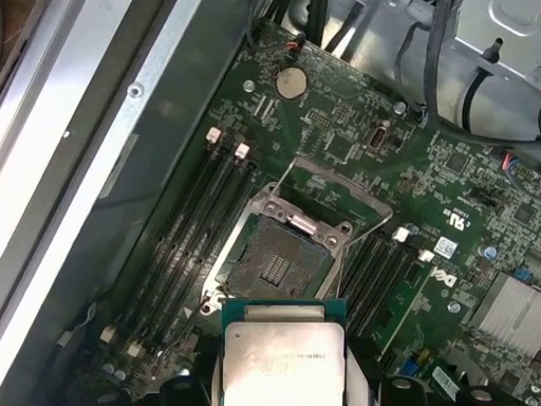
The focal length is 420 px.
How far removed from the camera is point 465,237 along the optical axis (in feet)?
0.95

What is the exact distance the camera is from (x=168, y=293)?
287mm

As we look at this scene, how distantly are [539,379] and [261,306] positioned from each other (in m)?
0.26

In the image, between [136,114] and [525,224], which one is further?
[525,224]

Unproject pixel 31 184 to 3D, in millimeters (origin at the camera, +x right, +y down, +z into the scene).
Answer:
(-180, -14, 307)

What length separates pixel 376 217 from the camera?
28.7cm

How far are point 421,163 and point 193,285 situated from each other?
6.92 inches

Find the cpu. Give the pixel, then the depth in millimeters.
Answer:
[284,367], 151 millimeters

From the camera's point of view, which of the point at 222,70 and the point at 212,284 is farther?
the point at 212,284

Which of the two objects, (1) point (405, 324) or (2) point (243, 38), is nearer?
(2) point (243, 38)

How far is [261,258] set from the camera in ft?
0.94

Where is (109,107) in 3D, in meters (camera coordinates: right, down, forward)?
(-0.051, -0.030, 0.130)

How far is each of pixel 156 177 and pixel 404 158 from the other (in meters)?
0.16

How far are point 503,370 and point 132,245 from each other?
274mm

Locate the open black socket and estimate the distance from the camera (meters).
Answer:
(276, 259), 0.285 meters

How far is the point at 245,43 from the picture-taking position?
0.28m

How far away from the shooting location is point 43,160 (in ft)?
1.00

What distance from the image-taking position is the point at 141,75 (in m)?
0.13

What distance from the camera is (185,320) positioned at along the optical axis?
291mm
